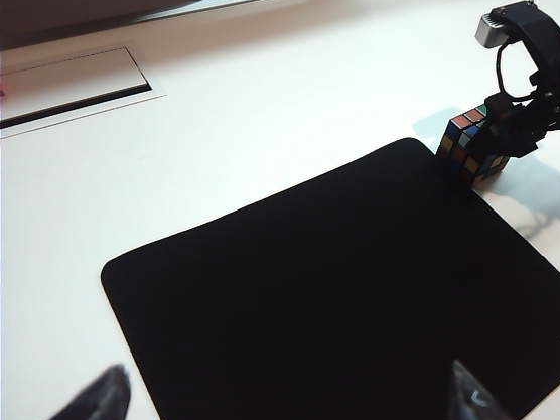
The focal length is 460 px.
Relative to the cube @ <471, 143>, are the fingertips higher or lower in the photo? lower
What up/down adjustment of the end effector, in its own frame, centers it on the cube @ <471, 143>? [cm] down 10.1
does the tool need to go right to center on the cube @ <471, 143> yes
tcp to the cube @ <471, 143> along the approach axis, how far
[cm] 38.3
